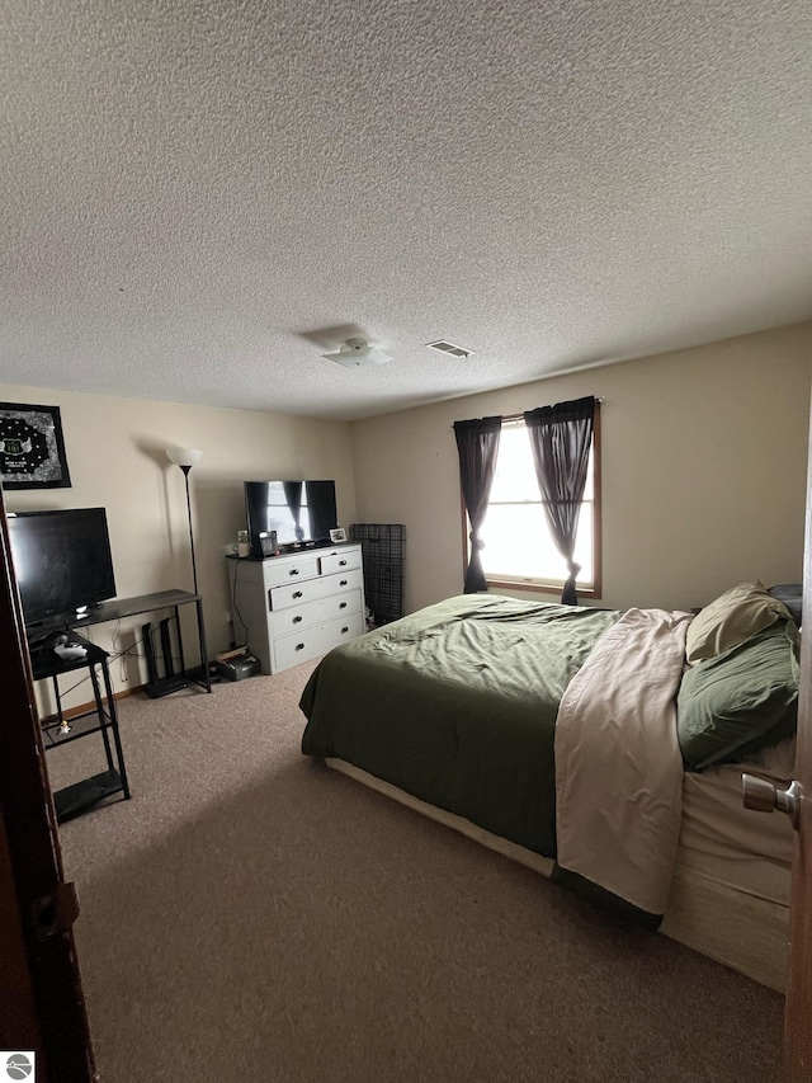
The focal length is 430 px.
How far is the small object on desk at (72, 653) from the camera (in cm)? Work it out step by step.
Opposite edges: (54, 653), (87, 651)
Actual size: about 16.8 cm
Apparent size = sqrt((87 - 54)^2 + (653 - 651)^2) = 33 px
Depth = focal length * actual size / apparent size = 430 * 16.8 / 33 = 218.9 cm
